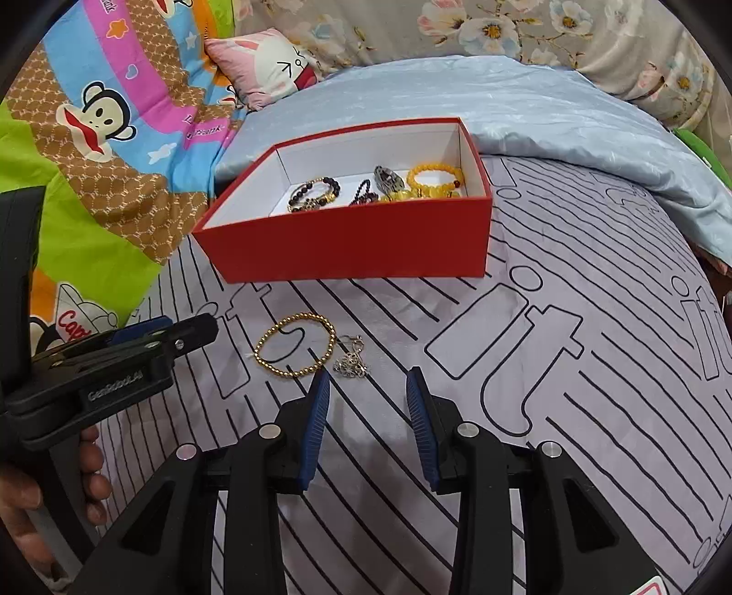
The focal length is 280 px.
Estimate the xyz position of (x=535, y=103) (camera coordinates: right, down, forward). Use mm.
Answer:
(320, -389, 361)

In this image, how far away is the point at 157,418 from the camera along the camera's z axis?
6.81 inches

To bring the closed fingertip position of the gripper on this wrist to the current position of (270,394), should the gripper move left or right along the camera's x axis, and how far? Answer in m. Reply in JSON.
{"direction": "left", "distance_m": 0.064}

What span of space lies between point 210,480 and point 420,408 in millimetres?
74

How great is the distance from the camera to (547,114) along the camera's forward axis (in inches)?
12.39

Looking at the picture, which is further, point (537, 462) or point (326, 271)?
point (326, 271)

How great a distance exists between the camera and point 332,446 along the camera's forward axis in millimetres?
145

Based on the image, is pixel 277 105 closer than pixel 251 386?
No

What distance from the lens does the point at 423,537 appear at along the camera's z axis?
0.105 m

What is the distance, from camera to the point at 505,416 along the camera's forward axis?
133 millimetres

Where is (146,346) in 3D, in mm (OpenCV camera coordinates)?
(-90, 16, 89)

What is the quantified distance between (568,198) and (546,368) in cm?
20.0

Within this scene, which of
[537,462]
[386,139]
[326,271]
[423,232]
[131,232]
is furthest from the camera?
[131,232]

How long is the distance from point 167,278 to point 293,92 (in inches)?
32.42

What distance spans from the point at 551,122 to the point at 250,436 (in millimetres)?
492

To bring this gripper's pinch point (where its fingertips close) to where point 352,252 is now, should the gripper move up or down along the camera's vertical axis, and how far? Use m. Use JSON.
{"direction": "up", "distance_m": 0.074}

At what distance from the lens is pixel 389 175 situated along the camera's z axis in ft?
0.907

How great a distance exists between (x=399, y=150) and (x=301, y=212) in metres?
0.187

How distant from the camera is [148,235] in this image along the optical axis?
35.4cm

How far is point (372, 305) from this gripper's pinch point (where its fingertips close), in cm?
7.6

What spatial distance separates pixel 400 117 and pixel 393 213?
0.982ft

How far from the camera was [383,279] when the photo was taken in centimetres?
20.7

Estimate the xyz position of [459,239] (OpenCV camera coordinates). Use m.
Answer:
(0.057, -0.043, 0.167)

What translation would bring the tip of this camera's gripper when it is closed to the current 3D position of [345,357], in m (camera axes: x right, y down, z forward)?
(-0.015, -0.006, 0.044)

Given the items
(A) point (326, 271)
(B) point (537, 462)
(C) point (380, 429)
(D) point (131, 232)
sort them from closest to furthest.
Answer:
1. (B) point (537, 462)
2. (C) point (380, 429)
3. (A) point (326, 271)
4. (D) point (131, 232)

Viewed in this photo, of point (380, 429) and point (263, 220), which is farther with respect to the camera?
point (263, 220)

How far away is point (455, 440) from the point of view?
74mm
